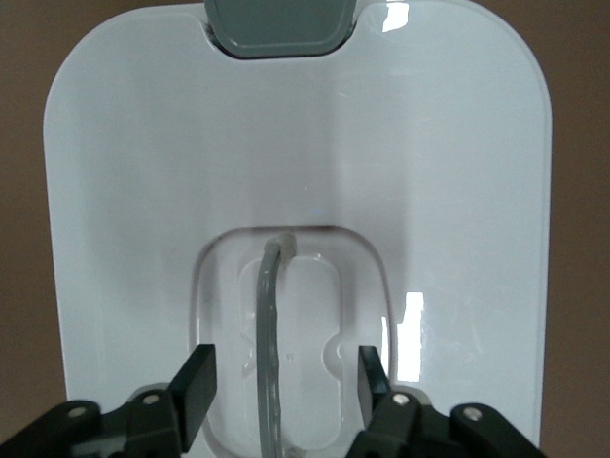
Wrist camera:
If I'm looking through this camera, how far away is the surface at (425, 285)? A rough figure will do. 17 cm from the camera.
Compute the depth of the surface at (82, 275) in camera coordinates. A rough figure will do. Around 18 cm.
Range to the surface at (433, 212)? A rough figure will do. Its depth is about 16 cm.
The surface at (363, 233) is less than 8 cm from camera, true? No.
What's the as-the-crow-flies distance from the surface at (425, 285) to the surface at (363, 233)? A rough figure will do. About 4 cm, straight-line.
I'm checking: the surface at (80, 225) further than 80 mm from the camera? Yes.
